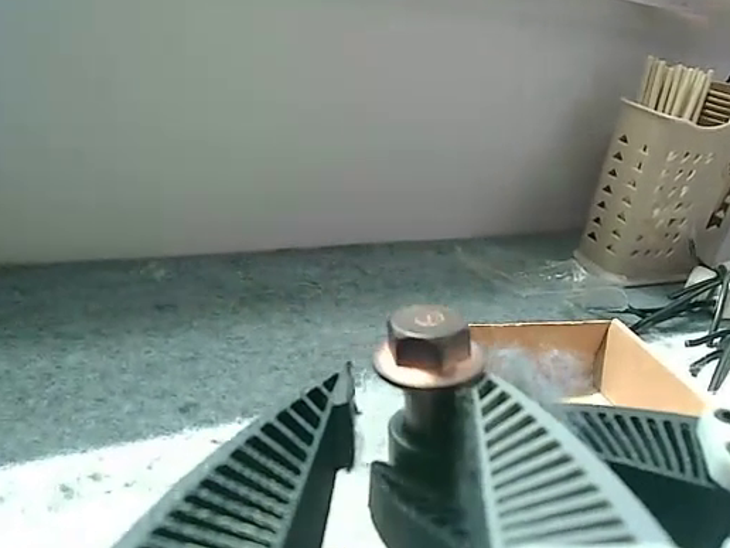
1. Estimate, in the real 3D scene, the distance from the spot at pixel x=609, y=334 to the spot at pixel x=388, y=57.
A. 434 mm
B. 165 mm
C. 268 mm
D. 705 mm
C
2. How far is it from the spot at pixel x=495, y=439 over to the spot at pixel x=327, y=200?
A. 271 mm
B. 455 mm
B
3. The spot at pixel x=495, y=439 is less than 200 mm from camera, true?
A. No
B. Yes
B
4. From where this photo was taken, how far away is the spot at pixel x=388, y=57?
A. 1089 mm
B. 502 mm
C. 232 mm
D. 2360 mm
B
